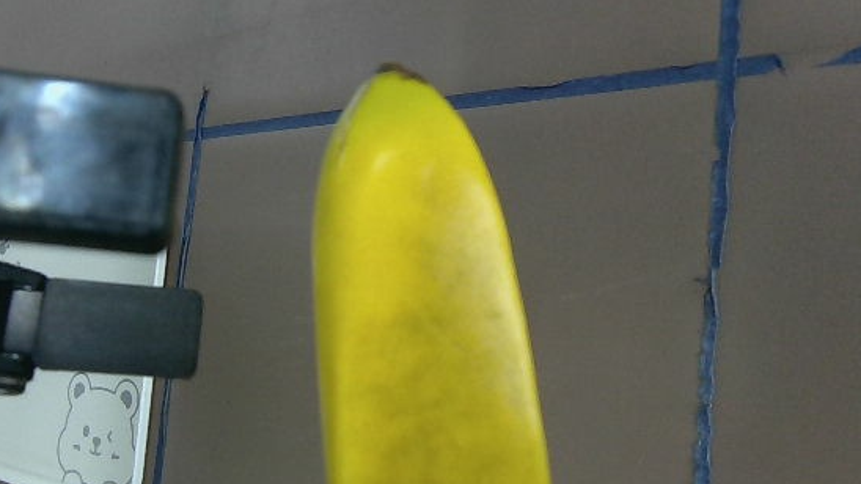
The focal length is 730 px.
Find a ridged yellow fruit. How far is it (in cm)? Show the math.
Position in the image: (431, 417)
Edge pixels: (319, 376), (532, 360)
Size in pixels = sqrt((532 - 319)^2 + (376 - 360)^2) = 214 px
Actual size: about 3.5 cm
Depth = focal length * actual size / size in pixels = 730 * 3.5 / 214 = 11.9 cm
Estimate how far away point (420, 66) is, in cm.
48.2
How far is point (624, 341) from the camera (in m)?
0.385
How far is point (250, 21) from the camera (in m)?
0.582
